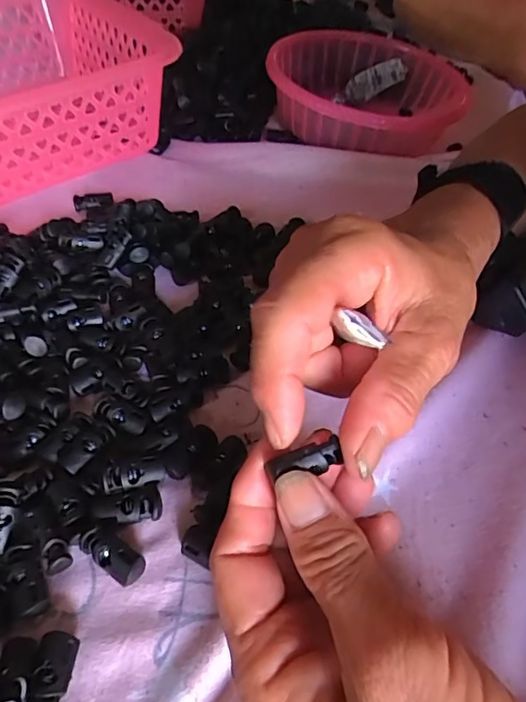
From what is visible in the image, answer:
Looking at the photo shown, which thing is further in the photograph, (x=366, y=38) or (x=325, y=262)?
(x=366, y=38)

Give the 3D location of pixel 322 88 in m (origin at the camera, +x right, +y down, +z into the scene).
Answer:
(0.057, -0.252, 0.486)

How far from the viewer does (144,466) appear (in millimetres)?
227

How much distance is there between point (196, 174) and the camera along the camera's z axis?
39.5cm

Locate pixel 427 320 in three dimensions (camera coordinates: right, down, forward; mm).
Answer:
(62, -11, 190)

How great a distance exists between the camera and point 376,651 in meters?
0.13

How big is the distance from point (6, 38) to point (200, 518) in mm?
438

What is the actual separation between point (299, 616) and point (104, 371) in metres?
0.16

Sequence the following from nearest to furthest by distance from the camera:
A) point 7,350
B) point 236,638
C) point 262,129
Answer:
point 236,638, point 7,350, point 262,129

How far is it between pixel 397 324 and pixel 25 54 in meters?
0.43

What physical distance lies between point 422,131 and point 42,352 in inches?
12.53

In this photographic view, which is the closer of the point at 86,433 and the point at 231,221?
the point at 86,433

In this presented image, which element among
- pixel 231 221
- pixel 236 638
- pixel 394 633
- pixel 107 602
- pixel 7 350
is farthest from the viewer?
pixel 231 221

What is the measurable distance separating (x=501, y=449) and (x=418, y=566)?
78 mm

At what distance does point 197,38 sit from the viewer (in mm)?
483

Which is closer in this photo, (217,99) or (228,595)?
(228,595)

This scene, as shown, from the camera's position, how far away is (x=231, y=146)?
40.7 cm

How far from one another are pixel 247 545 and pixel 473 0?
63.0 centimetres

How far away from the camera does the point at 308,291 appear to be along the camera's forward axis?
0.17m

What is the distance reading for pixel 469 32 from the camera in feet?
1.84

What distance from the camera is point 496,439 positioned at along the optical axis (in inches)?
10.11

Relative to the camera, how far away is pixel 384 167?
0.40 m

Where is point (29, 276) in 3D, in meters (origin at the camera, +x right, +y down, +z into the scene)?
(-0.133, -0.043, 0.288)
